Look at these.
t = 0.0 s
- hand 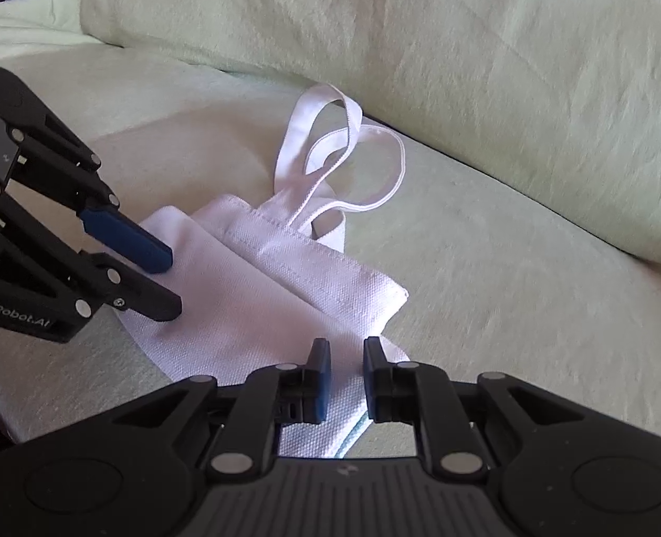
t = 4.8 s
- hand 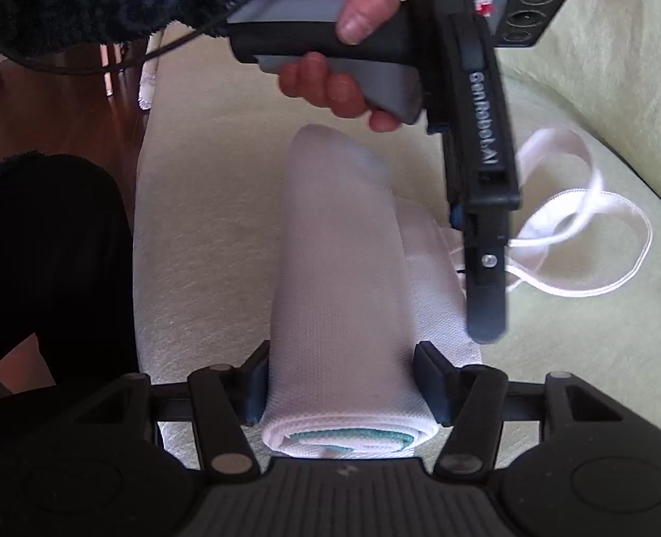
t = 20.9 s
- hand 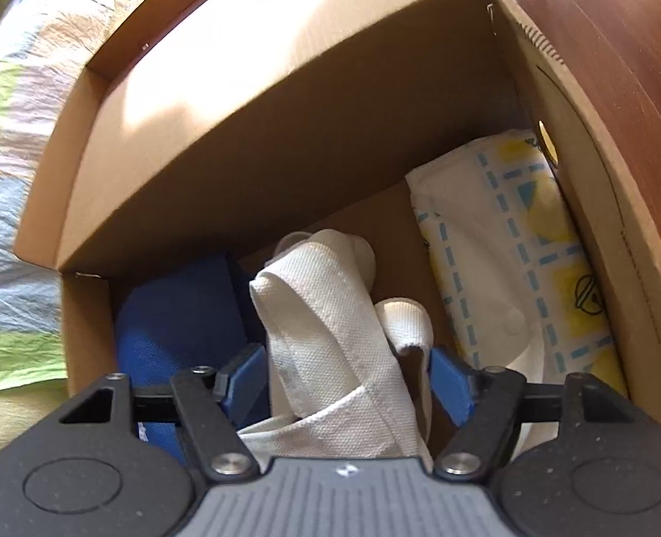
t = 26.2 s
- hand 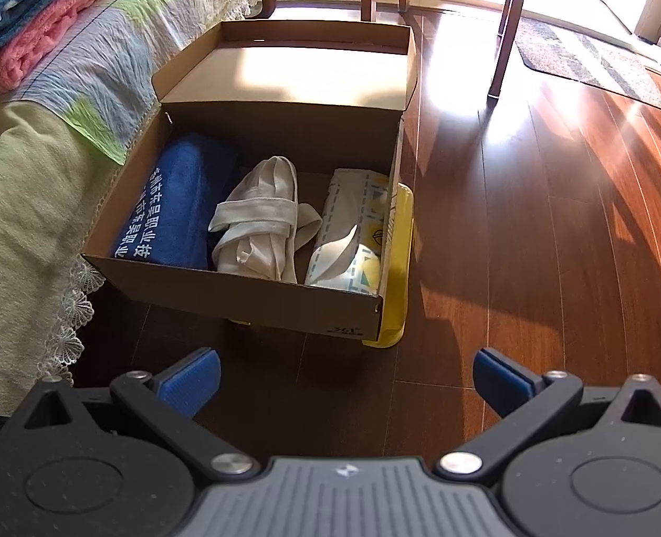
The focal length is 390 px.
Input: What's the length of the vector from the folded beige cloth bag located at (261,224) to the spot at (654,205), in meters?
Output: 0.883 meters.
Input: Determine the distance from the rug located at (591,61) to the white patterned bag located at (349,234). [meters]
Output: 1.189 meters.
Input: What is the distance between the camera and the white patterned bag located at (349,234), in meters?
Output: 0.432 meters.
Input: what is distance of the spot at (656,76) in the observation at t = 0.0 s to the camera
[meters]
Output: 0.318 meters.
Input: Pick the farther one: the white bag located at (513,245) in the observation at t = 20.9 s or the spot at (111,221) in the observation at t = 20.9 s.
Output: The spot at (111,221) in the observation at t = 20.9 s.
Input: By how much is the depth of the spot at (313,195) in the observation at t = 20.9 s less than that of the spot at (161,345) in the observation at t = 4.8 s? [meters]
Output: 0.050 meters.
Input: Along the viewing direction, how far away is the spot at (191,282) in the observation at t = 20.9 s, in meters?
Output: 0.232 meters.
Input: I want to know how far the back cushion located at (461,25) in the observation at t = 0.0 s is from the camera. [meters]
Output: 0.419 meters.
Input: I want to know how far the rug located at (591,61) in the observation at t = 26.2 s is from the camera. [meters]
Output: 0.968 meters.
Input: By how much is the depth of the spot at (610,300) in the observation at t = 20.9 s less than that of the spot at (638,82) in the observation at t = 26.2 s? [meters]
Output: 0.797 meters.
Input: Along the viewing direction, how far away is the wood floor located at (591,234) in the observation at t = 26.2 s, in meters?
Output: 0.659 meters.
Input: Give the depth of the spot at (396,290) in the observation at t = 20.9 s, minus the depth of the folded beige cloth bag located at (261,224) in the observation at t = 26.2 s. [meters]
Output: -0.179 meters.
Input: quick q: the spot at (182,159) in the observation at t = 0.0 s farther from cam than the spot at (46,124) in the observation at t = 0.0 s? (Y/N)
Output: Y.
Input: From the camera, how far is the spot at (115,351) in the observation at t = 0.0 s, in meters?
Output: 0.209 meters.
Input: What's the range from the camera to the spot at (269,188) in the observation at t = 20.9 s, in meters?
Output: 0.208 meters.
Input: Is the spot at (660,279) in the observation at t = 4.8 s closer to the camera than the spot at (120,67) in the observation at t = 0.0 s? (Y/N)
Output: Y.
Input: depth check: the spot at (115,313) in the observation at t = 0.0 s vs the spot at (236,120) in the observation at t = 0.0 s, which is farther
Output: The spot at (236,120) in the observation at t = 0.0 s.
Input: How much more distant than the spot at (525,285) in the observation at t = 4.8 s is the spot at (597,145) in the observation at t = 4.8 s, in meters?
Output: 0.116 meters.
